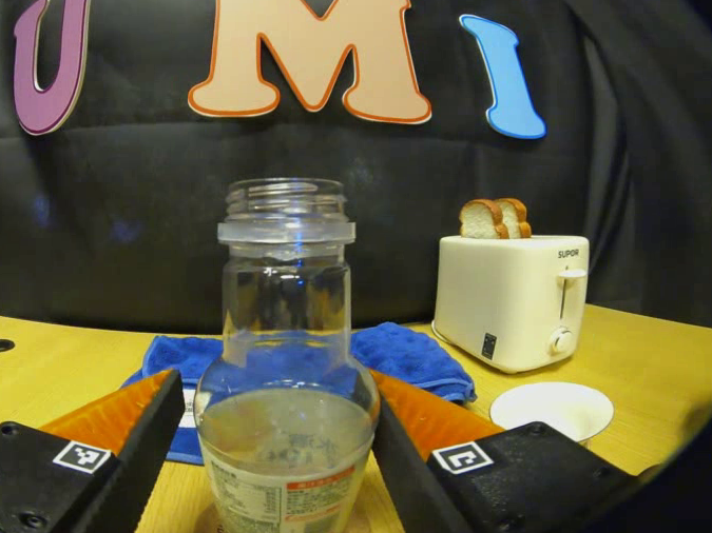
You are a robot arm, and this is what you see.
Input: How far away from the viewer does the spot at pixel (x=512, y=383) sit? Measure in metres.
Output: Approximately 0.309 metres.
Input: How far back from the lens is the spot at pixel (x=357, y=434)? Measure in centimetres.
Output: About 10.1 centimetres.
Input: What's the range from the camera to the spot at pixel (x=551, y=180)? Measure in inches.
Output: About 20.1 inches.
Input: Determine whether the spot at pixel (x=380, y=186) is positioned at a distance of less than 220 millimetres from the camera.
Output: Nope.
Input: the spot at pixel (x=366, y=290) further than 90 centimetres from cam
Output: Nope.
